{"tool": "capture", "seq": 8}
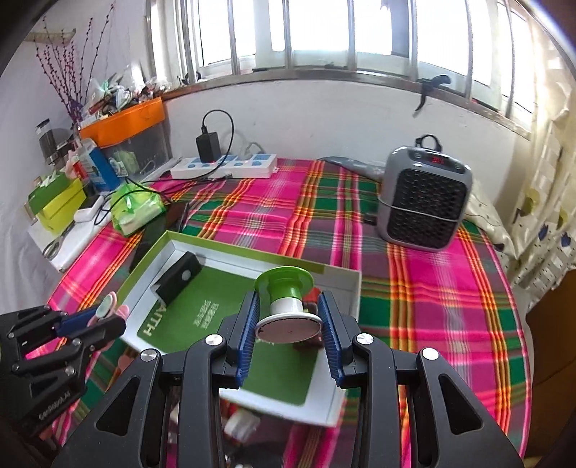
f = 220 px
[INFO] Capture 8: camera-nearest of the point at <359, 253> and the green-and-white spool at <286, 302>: The green-and-white spool at <286, 302>.
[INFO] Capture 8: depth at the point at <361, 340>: 75 mm.
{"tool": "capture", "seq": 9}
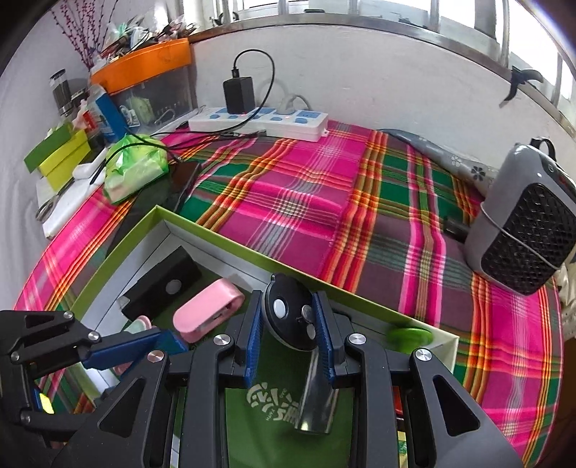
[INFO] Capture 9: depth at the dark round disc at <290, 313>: 111 mm.
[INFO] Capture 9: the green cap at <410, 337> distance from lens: 103 mm.
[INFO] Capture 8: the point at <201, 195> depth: 400 mm.
